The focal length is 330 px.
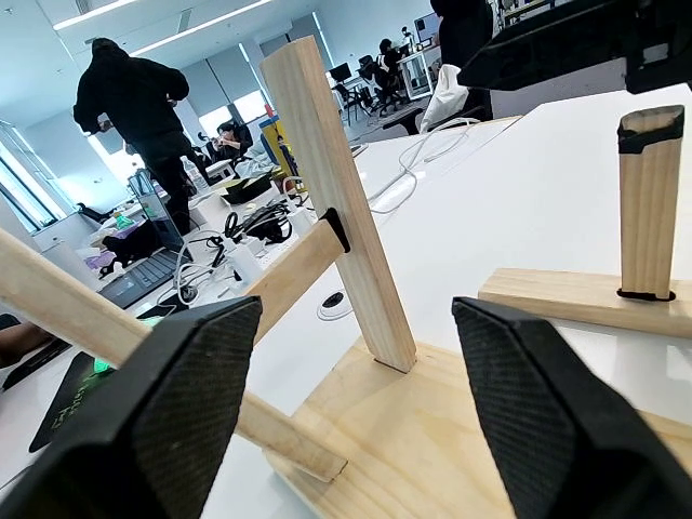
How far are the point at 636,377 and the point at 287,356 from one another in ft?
0.966

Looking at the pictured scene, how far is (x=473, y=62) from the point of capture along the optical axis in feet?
0.547

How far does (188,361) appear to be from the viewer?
0.203ft

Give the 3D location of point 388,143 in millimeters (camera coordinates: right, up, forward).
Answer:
(109, 430, 1000)

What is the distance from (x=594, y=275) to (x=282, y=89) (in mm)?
259

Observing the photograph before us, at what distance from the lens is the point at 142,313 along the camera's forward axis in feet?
2.266

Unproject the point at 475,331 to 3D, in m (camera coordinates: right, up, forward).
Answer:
(0.031, -0.012, 0.083)

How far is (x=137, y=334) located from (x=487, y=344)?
13.1cm

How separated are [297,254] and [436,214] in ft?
1.125

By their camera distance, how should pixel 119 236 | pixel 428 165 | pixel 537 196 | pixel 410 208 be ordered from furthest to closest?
pixel 119 236 → pixel 428 165 → pixel 410 208 → pixel 537 196

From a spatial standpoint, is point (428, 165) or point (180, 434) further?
point (428, 165)

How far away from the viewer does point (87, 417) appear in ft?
0.158

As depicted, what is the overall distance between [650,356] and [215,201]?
52.85 inches

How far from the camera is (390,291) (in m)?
0.226

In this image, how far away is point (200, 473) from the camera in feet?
0.218

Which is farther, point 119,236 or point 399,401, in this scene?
point 119,236

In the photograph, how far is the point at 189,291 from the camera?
0.658 metres

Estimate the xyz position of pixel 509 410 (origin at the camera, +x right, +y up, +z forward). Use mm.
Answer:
(33, -26, 69)

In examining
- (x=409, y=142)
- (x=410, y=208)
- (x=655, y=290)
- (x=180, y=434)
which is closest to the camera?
(x=180, y=434)

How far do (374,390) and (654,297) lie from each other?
0.646 feet

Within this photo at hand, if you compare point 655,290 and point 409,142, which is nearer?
point 655,290

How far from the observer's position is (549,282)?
0.266 metres

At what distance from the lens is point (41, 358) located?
708 mm
